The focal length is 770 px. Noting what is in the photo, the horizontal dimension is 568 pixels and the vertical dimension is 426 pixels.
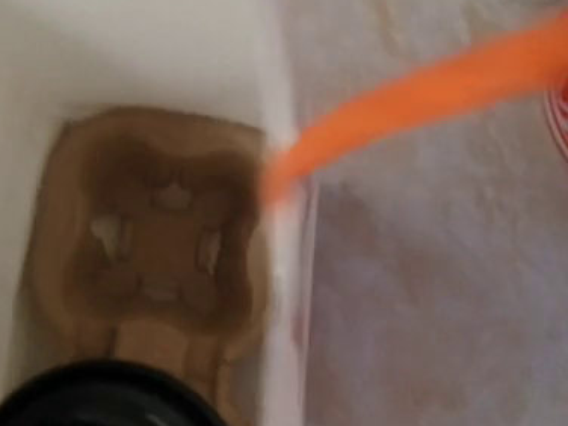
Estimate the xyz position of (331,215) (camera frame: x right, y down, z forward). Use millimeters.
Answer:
(24, 1, 382)

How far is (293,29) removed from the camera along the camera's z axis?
39.9 cm

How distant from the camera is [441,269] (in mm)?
383

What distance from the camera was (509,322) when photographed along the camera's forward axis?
0.38 metres

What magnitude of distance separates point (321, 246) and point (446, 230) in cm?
6.5

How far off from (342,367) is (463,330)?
0.211 ft

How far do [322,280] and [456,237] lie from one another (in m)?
0.07

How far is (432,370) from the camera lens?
1.220ft

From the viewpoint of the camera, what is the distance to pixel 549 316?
0.39 meters

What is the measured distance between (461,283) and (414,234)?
0.112ft

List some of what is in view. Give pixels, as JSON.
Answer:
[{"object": "orange handle", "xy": [508, 73]}, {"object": "brown carrier", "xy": [153, 239]}]

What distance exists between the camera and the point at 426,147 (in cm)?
39.6

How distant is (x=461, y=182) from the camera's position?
15.52 inches

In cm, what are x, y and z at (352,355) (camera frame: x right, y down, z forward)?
(3.3, 6.9, 36.9)

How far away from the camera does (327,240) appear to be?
1.243 feet
